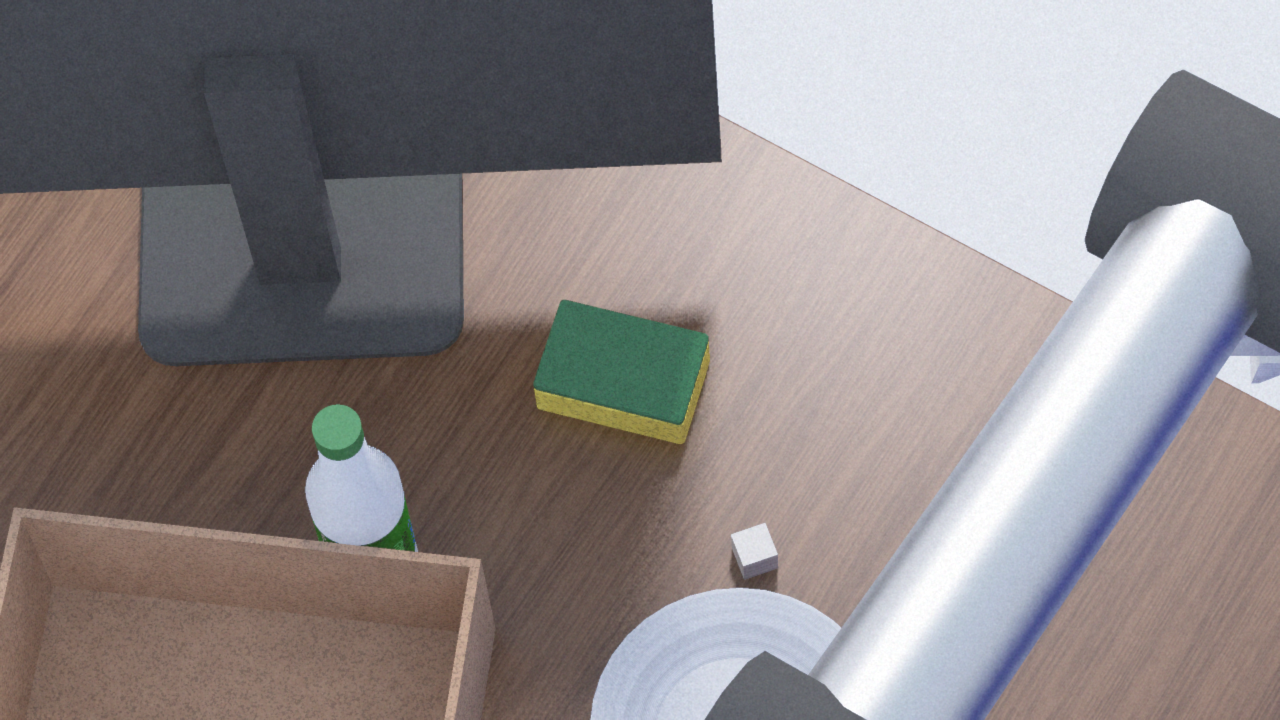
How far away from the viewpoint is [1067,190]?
3.550 meters

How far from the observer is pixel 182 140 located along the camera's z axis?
268.1 centimetres

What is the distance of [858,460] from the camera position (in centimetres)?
275.0

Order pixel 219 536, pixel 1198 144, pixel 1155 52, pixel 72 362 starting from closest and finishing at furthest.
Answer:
pixel 1198 144, pixel 219 536, pixel 72 362, pixel 1155 52

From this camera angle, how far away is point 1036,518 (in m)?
2.012

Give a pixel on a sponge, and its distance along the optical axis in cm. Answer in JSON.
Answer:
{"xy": [622, 371], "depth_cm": 274.4}

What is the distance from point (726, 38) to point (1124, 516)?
1.010m

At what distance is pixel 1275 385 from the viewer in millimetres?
3465

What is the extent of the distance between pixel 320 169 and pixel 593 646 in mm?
358

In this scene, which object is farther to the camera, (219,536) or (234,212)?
(234,212)

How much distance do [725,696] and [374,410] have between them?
0.889 m

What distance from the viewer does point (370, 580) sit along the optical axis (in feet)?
8.681

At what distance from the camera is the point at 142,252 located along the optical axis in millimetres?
2829

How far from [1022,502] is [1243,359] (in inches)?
58.98

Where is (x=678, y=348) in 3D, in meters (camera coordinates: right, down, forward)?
(0.025, -0.008, 2.749)

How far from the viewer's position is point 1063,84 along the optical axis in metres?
3.594

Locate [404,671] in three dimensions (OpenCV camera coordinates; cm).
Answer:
(-15.3, 20.2, 269.9)

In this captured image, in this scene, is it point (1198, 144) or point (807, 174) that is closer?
point (1198, 144)

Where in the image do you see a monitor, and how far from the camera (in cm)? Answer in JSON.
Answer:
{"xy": [333, 145], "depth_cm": 269.2}
